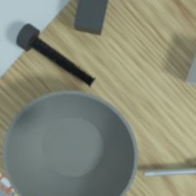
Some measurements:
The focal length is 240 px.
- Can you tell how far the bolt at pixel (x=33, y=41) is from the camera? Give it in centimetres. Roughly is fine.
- ~22 cm.
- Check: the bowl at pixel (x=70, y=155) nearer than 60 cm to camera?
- Yep.
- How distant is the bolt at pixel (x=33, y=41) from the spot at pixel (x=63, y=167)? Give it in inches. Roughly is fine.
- ~5 in.
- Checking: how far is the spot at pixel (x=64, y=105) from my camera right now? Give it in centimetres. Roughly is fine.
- ~22 cm.
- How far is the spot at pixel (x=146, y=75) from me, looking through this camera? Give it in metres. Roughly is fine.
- ~0.24 m.
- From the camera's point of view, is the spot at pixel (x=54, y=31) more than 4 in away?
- Yep.
